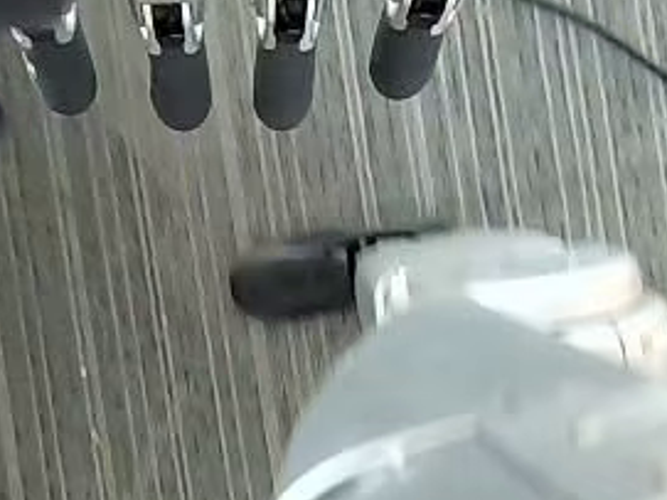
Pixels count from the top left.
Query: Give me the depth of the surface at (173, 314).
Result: 66.4 centimeters
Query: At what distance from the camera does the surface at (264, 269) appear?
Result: 65.0 centimeters
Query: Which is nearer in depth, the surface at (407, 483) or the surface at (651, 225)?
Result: the surface at (407, 483)
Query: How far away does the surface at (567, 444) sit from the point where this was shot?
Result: 18.3 centimeters
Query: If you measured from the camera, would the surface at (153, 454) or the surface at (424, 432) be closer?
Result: the surface at (424, 432)
